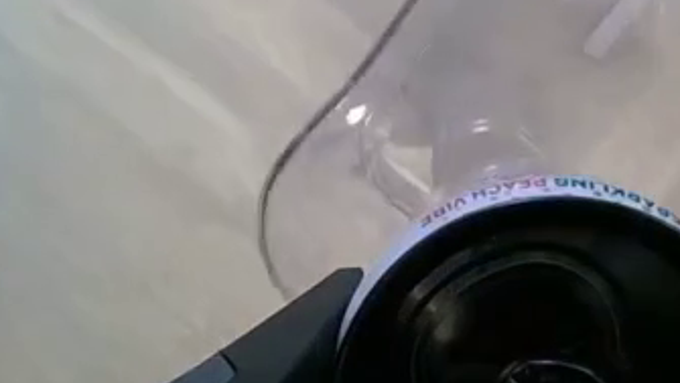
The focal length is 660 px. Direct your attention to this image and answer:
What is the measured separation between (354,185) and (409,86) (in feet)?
0.16

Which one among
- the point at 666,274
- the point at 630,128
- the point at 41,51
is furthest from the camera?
the point at 41,51

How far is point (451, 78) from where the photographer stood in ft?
0.89

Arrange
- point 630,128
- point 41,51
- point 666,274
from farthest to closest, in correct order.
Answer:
point 41,51 → point 630,128 → point 666,274

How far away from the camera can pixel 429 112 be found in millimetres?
277

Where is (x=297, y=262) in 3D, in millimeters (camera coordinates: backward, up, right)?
(-301, -31, -17)

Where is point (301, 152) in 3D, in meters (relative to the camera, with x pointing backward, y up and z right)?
(-0.289, 0.017, -0.015)

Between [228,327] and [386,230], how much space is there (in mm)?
85

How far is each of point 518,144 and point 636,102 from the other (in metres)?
0.05

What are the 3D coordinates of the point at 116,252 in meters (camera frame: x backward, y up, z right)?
(-0.312, -0.026, -0.094)

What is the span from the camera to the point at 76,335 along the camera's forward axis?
12.76 inches

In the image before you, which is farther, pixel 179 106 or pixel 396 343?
pixel 179 106

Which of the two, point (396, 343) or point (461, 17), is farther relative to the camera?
point (461, 17)

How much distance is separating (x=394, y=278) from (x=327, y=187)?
0.22m

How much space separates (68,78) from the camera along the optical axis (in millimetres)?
298

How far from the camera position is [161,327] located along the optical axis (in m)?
0.32

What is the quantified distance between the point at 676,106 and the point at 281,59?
0.17 meters

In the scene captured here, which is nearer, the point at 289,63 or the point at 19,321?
the point at 289,63

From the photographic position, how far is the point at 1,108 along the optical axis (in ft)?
1.00

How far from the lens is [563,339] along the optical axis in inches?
2.78

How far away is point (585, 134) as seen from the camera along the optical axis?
0.27 metres

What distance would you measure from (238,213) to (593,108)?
0.16m

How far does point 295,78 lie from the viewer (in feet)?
0.93
